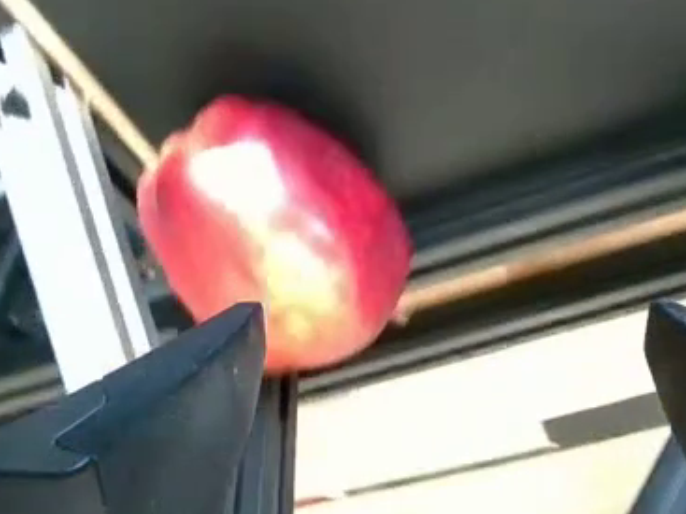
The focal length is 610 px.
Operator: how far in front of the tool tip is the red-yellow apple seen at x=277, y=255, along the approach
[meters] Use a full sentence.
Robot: Moving straight along its axis, the tool tip reaches the level of the red-yellow apple seen at x=277, y=255 after 0.035 meters.
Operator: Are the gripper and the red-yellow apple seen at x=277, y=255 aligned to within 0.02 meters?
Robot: no
